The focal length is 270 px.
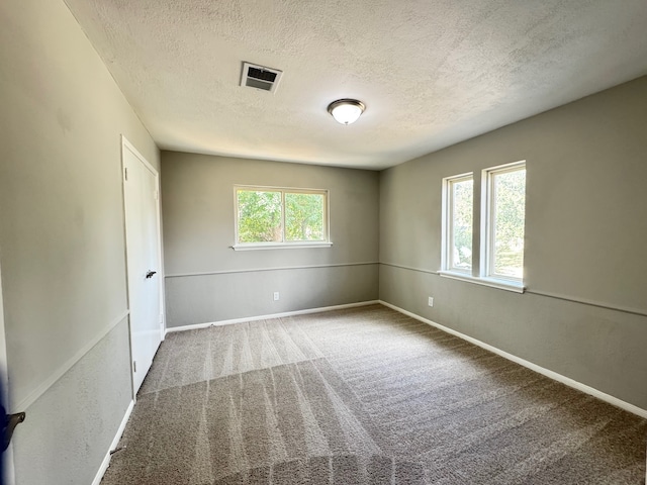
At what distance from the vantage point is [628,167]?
1.95 meters

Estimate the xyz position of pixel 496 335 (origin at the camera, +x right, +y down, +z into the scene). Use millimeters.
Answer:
(1867, 1007, 2895)

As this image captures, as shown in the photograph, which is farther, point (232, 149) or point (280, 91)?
point (232, 149)

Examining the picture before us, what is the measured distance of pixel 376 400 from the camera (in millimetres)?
2145

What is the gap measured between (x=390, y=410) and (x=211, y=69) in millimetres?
2707

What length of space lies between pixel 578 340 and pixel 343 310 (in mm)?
2881

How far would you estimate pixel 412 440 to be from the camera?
5.69ft

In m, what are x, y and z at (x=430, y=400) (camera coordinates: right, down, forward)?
(0.85, 1.26, 2.14)

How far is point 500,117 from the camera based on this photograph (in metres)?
2.54

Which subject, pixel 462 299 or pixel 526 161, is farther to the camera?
pixel 462 299

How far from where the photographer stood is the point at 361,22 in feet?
4.47

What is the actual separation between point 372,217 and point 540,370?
3026 millimetres

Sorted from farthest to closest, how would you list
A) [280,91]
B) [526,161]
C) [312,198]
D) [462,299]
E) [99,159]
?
[312,198] > [462,299] > [526,161] > [280,91] > [99,159]

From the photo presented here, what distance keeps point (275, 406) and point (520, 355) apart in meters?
2.42

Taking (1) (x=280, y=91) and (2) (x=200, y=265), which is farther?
(2) (x=200, y=265)

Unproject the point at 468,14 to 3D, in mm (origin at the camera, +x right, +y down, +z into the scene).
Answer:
(710, -1116, 1316)

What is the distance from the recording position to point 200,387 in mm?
2340

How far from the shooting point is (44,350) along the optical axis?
1035mm

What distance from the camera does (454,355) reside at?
2889mm

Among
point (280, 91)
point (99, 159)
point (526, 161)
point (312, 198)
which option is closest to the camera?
point (99, 159)

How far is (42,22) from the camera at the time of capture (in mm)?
1082

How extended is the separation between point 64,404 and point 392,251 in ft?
13.4

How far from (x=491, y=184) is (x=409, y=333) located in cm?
205
